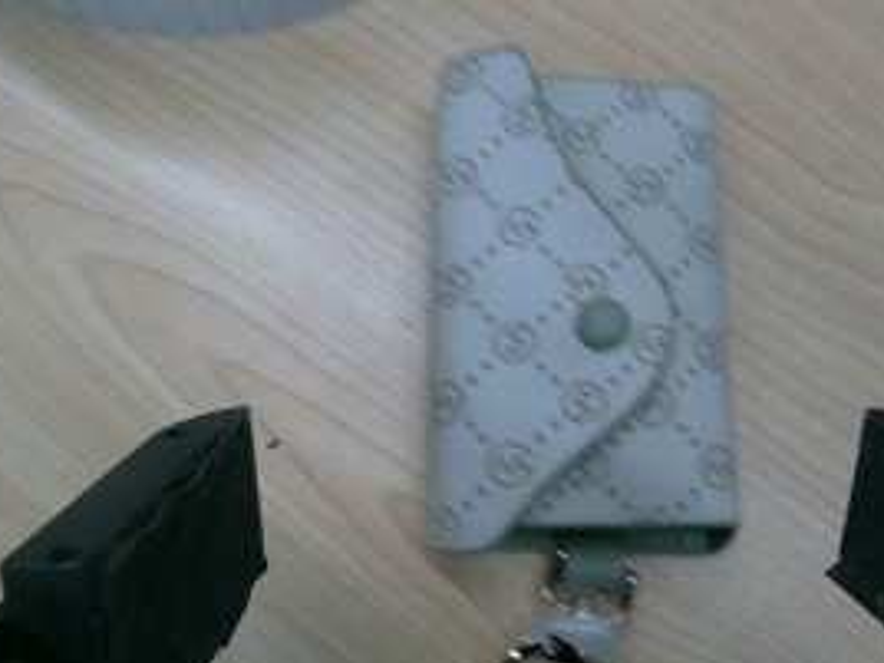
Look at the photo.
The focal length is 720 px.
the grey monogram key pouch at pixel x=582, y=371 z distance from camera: 5.5 in
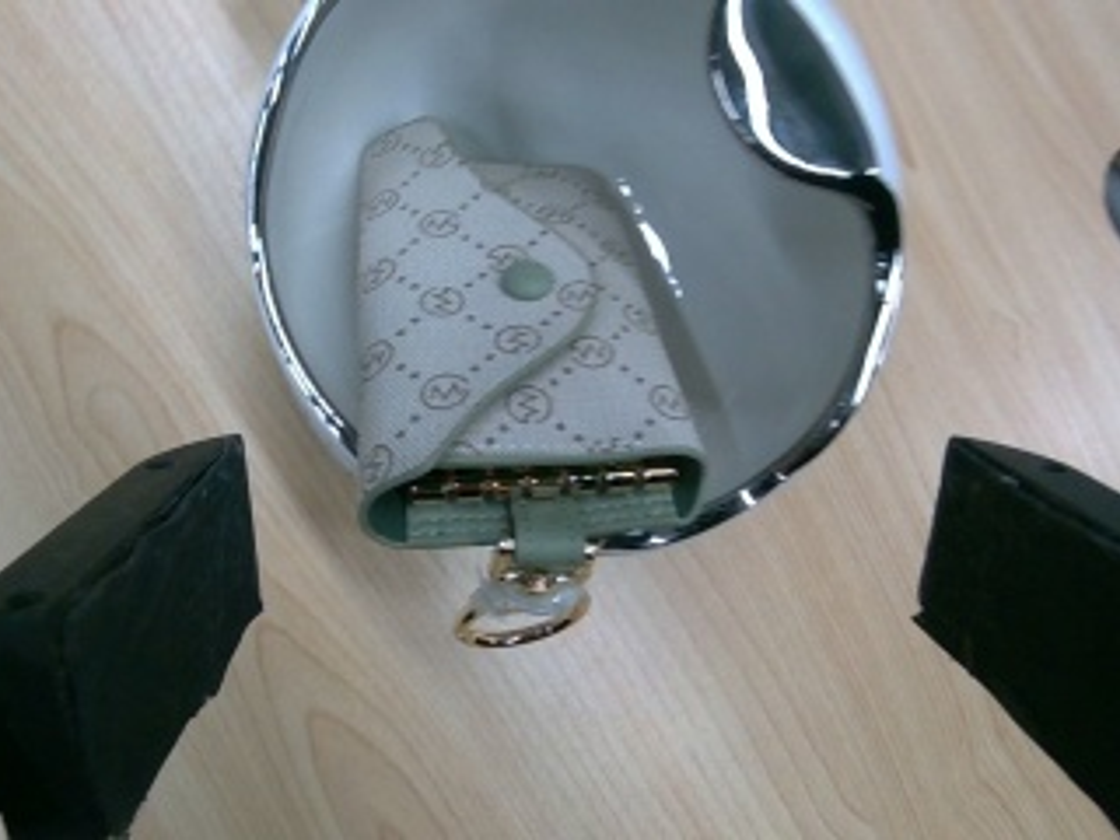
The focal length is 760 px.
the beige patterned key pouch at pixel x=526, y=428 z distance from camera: 5.3 in
